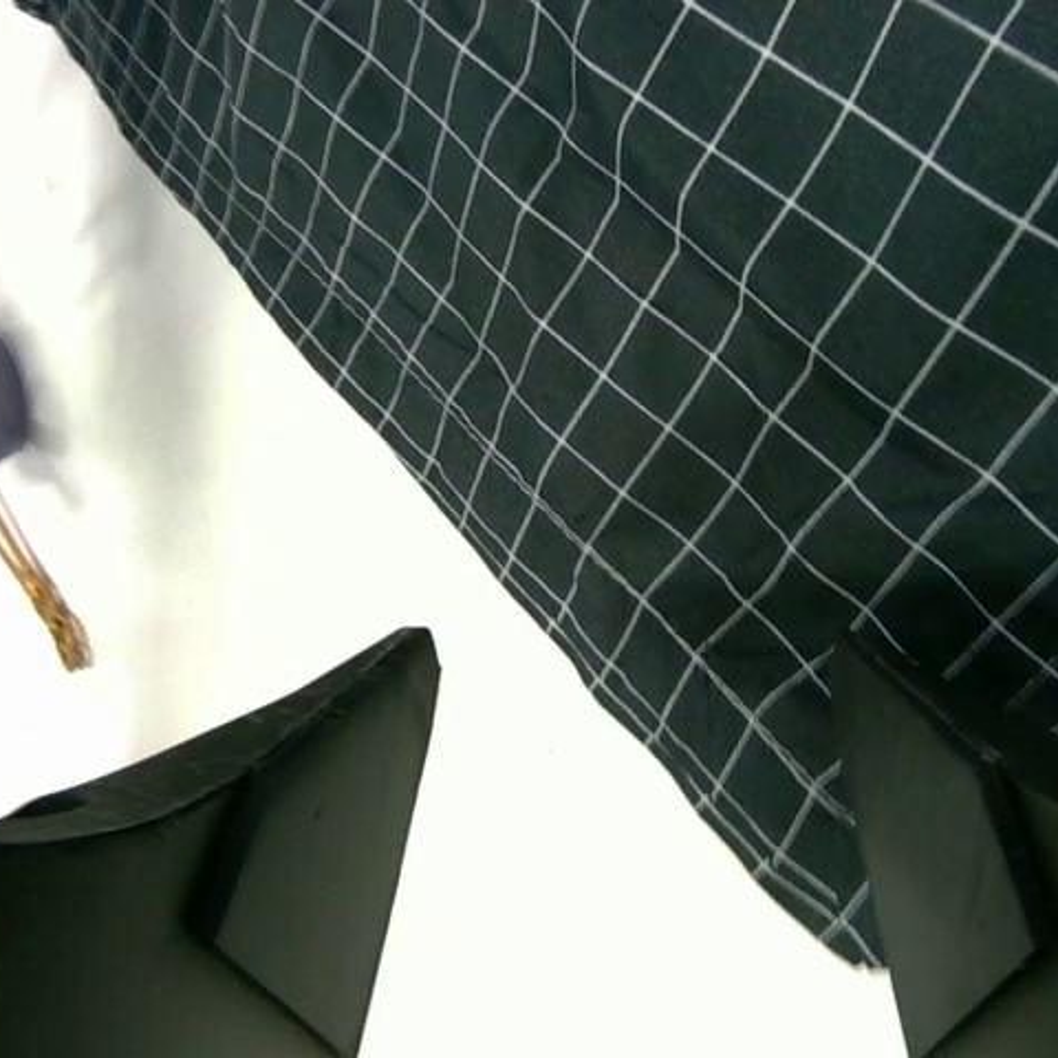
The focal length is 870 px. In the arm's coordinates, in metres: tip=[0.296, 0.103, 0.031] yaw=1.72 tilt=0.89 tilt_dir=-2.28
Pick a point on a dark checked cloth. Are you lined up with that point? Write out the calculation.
Dark checked cloth: pixel (781, 325)
Where the gripper would land if lowered straight down: (712, 610)
Gap right in the image ≈ 0.014 m
Gap up in the image ≈ 0.053 m
Image right, in the arm's axes = (cos(yaw), sin(yaw)) = (cos(1.72), sin(1.72)) = (-0.149, 0.989)
Image up, in the arm's axes = (-sin(yaw), cos(yaw)) = (-0.989, -0.149)
Move = gap right · image right + gap up · image up = 0.014 · (-0.149, 0.989) + 0.053 · (-0.989, -0.149) = (-0.055, 0.006) m
Goal = tip + move = (0.296, 0.103) + (-0.055, 0.006) = (0.241, 0.109) m
Distance to move = √((-0.055)² + 0.006²) = 0.055 m
Lined up (within 0.02 m)? 0.055 ≥ 0.02, so no
